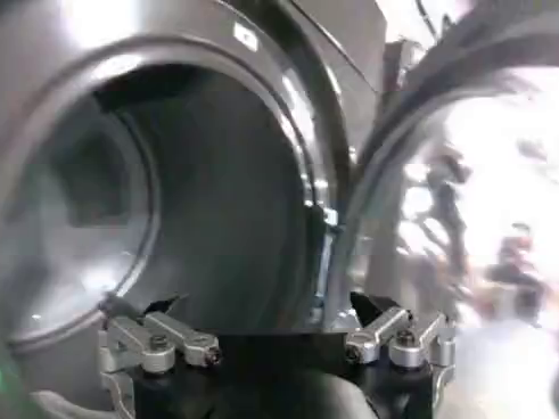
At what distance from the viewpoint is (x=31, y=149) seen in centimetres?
26.3

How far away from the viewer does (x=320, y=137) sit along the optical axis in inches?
21.00

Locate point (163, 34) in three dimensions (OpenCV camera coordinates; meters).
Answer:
(-0.106, -0.160, 0.336)

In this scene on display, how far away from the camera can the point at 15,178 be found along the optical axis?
0.843 feet

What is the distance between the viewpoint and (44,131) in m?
0.271

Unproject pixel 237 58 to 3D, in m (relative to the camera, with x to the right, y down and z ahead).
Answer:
(-0.048, -0.169, 0.417)

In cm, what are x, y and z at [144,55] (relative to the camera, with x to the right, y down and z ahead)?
(-12.1, -13.8, 32.7)

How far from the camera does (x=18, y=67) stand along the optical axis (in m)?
0.246

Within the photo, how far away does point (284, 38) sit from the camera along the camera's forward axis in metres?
0.456

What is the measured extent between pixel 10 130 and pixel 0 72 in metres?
0.038

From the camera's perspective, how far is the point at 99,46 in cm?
28.9

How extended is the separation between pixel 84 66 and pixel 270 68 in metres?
0.231

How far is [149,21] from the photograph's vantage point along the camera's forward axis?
0.321 metres

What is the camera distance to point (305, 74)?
0.486 m
